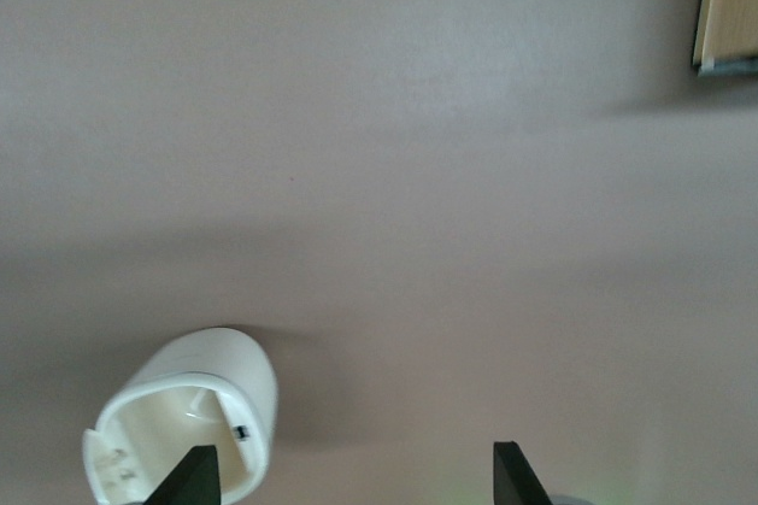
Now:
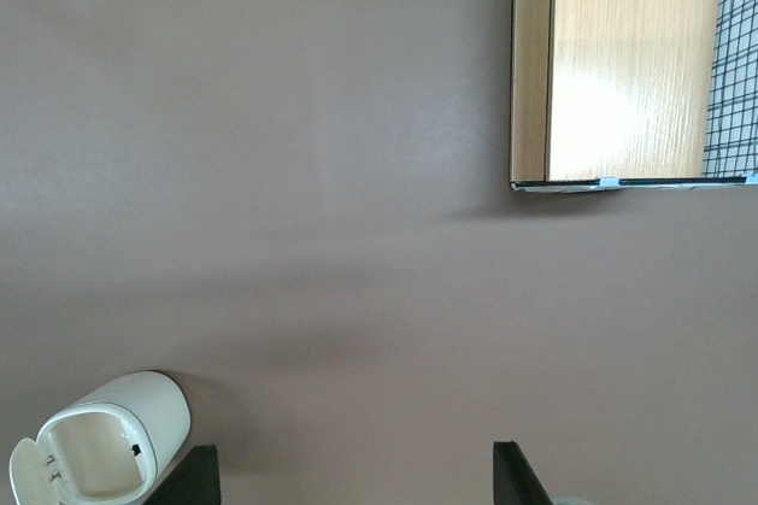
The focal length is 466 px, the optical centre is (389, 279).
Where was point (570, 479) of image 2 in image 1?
[709, 420]
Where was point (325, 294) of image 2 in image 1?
[452, 215]
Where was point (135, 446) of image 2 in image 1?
[241, 428]
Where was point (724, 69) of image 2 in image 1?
out of view
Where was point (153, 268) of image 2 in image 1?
[219, 185]
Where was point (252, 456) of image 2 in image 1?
[351, 424]
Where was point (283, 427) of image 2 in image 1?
[392, 386]
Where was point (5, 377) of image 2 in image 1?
[12, 347]
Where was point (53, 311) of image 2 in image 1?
[76, 252]
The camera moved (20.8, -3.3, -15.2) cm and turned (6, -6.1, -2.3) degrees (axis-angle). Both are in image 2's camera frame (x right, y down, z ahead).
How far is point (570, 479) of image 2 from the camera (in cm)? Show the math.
Same point in image 1: (709, 420)
Lens distortion: small
Without the rotation = (709, 420) rotated by (-6, 6.1, 2.3) degrees = (796, 506)
Shift in x = 796 − 570 = 226 px
Pixels from centre = 796 − 389 = 407 px
Depth = (focal length × move right − pixels from centre × move ahead) / shift = (466 × 20.8 − 407 × (-15.2)) / 226 = (9692.8 − (-6186.4)) / 226 = 15879.2 / 226 = 70.3 cm
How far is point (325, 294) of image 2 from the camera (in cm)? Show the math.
Same point in image 1: (452, 215)
Lens distortion: small
Without the rotation = (452, 215) rotated by (-6, 6.1, 2.3) degrees = (504, 267)
Shift in x = 504 − 325 = 179 px
Pixels from centre = 504 − 389 = 115 px
Depth = (focal length × move right − pixels from centre × move ahead) / shift = (466 × 20.8 − 115 × (-15.2)) / 179 = (9692.8 − (-1748)) / 179 = 11440.8 / 179 = 63.9 cm
